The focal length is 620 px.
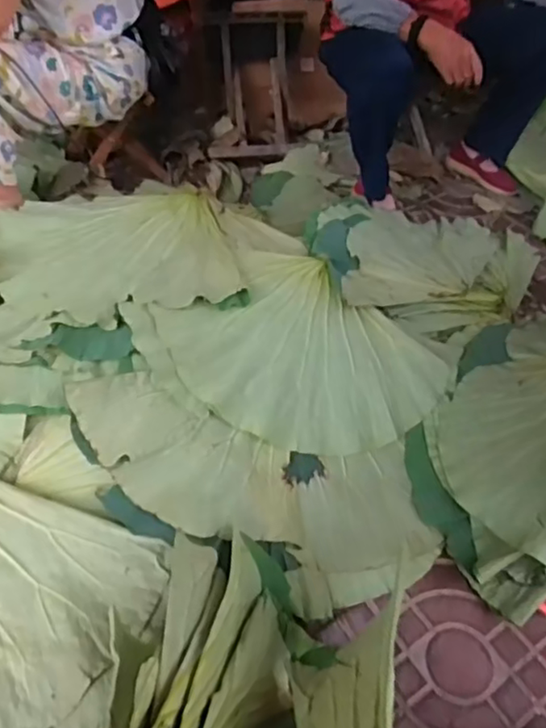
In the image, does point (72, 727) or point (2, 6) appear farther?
point (2, 6)

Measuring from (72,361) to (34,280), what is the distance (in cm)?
26.6

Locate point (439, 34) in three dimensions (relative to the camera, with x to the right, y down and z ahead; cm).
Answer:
(38.3, -75.7, 138.9)

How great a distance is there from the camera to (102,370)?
103.5 cm

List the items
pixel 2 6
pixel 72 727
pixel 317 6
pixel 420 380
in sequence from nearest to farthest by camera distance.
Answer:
pixel 72 727, pixel 420 380, pixel 2 6, pixel 317 6

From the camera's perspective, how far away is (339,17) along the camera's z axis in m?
1.538

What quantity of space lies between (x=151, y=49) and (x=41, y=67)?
0.315 meters

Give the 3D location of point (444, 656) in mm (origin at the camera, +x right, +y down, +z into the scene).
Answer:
(249, 424, 896)

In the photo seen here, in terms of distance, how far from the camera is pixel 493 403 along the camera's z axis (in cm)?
107.5

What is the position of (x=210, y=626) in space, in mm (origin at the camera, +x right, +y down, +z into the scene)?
(-73, 311, 739)

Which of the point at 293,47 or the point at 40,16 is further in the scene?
the point at 293,47

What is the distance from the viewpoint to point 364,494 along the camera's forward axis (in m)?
1.056

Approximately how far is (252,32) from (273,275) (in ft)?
3.686

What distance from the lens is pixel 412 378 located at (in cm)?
114.2

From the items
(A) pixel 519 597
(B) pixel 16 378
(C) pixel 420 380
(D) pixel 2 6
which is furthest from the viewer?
(D) pixel 2 6

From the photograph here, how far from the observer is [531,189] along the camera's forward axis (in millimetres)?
1735

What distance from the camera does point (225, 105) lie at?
6.523ft

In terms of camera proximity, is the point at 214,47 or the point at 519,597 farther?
the point at 214,47

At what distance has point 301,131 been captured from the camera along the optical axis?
207.9 cm

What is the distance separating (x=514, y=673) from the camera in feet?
2.857

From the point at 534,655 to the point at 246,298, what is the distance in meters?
0.711

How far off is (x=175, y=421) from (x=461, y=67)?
1.031 metres

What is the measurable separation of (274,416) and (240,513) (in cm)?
17.5
